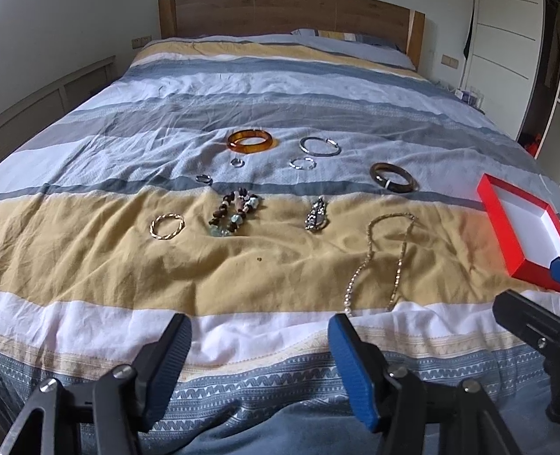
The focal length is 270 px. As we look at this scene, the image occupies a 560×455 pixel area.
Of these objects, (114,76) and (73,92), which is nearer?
(73,92)

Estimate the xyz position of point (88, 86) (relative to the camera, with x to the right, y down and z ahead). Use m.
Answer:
(-1.308, -1.029, 1.355)

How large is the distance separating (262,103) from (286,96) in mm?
91

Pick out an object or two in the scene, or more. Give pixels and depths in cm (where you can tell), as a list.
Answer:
- striped bedspread (88, 259): 24.6 cm
- silver bracelet (316, 214)
- silver bangle (320, 146)
- wooden headboard (291, 11)
- long chain necklace (379, 263)
- empty red box (529, 236)

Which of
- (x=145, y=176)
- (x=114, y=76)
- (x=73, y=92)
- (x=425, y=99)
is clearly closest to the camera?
(x=145, y=176)

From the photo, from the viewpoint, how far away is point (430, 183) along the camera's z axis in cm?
39.5

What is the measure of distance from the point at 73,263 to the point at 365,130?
0.549 meters

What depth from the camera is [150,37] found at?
1497 millimetres

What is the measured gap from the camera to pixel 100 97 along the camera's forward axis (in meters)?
0.730

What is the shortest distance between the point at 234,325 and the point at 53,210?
316 millimetres

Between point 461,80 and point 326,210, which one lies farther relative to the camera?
point 461,80

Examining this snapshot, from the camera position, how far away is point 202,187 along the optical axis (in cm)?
34.0

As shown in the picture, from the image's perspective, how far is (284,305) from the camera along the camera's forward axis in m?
0.223

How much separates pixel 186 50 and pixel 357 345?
5.185 feet

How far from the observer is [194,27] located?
1.437m

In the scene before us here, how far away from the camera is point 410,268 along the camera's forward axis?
0.258 m

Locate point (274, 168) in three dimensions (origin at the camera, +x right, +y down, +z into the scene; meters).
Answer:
(-0.007, -0.085, 0.384)

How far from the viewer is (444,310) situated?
0.225 meters
